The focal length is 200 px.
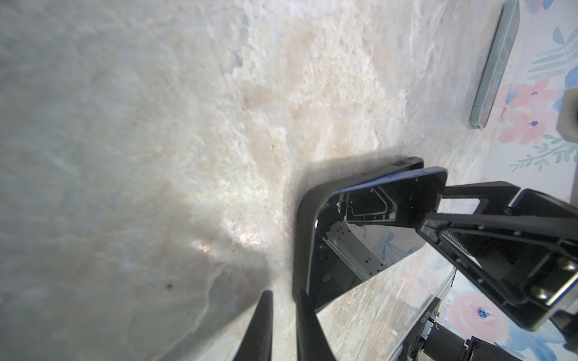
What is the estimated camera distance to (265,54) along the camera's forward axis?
73 mm

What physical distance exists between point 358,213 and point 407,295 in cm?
25.7

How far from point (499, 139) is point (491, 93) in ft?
1.19

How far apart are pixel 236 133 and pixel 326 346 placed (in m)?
0.07

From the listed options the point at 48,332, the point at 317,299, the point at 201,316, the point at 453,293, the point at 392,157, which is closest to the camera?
the point at 48,332

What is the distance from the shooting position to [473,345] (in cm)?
35.7

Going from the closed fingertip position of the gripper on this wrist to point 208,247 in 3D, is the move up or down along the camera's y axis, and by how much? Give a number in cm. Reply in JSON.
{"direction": "up", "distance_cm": 2.9}

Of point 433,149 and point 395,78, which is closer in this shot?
point 395,78

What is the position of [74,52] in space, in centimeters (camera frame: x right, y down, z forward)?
(-4.7, -2.8, 4.5)

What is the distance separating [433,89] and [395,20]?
0.297 ft

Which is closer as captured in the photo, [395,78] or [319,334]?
[319,334]

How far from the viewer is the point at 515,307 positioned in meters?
0.12

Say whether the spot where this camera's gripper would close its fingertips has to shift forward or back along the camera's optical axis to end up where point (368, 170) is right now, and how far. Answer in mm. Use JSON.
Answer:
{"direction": "forward", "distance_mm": 46}

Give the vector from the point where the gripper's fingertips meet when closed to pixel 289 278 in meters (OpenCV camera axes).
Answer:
(0.004, -0.003, 0.017)

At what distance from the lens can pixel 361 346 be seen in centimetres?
21.5

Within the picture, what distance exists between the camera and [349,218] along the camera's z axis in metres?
0.12

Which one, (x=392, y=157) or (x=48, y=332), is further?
(x=392, y=157)

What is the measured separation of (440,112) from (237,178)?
23.1cm

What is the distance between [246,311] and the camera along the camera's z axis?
0.10 m

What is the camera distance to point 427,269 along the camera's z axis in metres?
0.35

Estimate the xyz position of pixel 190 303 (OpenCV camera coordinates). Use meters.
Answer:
(-0.035, 0.042, 0.077)

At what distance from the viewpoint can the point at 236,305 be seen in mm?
92

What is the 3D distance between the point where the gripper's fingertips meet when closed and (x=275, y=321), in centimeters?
2.7

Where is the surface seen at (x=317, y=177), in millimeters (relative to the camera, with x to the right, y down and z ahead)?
(18, -3, 107)

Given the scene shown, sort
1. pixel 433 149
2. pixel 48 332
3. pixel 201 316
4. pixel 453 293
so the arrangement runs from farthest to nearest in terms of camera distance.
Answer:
pixel 453 293 > pixel 433 149 > pixel 201 316 > pixel 48 332

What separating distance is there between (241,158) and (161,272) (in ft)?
0.15

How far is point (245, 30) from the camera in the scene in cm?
6.7
